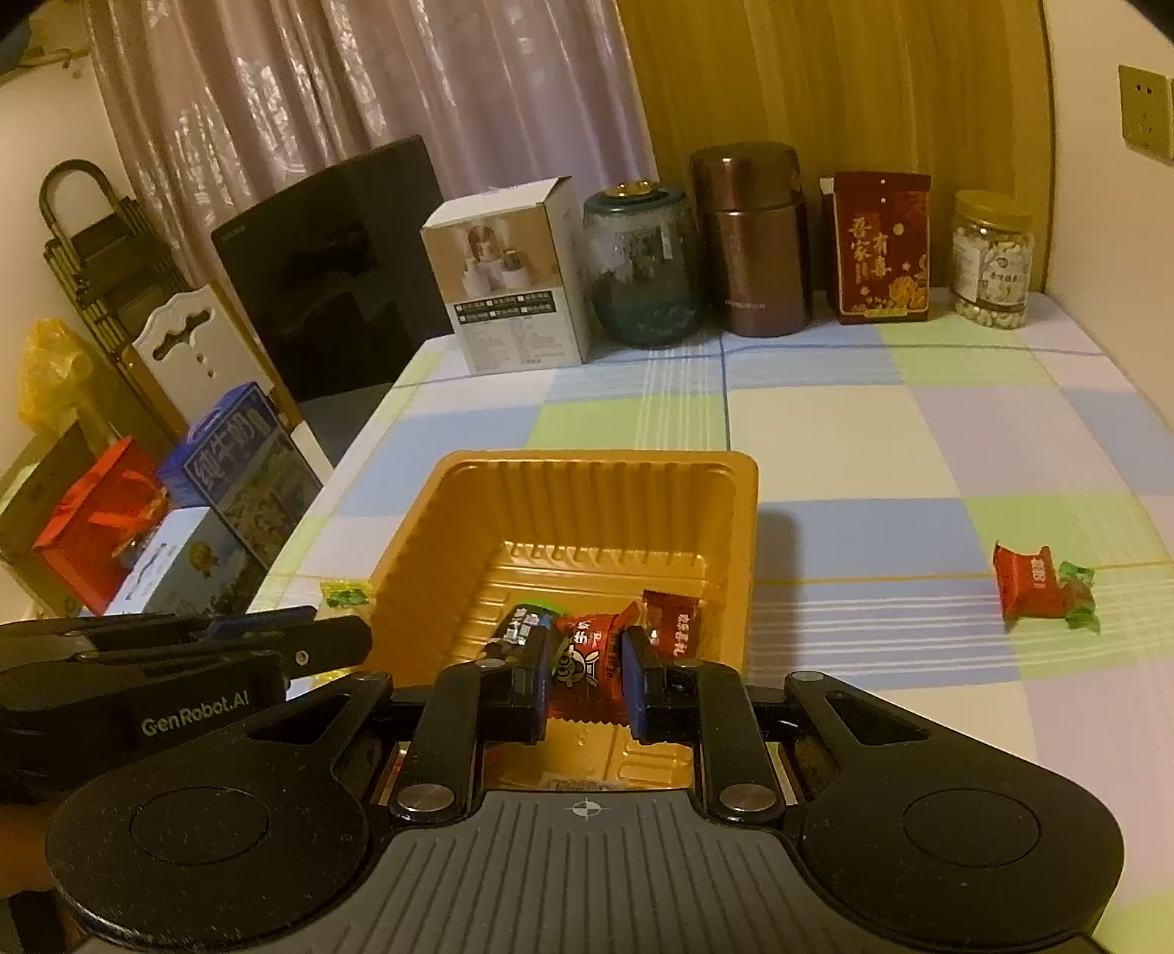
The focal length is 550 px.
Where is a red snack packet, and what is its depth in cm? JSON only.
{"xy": [588, 687], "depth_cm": 13.3}
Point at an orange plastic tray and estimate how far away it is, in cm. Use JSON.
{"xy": [585, 531], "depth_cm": 37.0}
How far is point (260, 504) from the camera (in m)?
0.807
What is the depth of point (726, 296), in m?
0.523
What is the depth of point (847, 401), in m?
0.425
